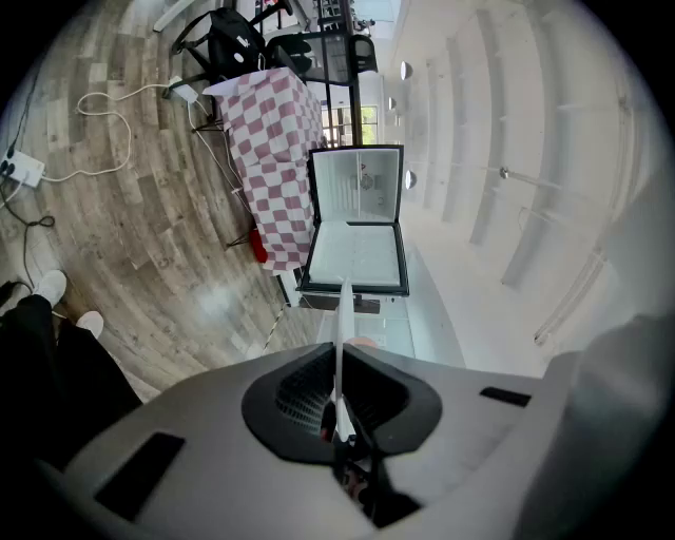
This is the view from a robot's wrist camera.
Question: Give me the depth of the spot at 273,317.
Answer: 72.6 in

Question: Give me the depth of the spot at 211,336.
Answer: 37.4 in

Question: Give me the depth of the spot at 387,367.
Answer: 2.8 in

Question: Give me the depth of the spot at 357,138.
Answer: 40.0 in

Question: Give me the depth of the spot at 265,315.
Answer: 65.7 in

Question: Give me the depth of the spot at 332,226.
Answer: 32.2 in

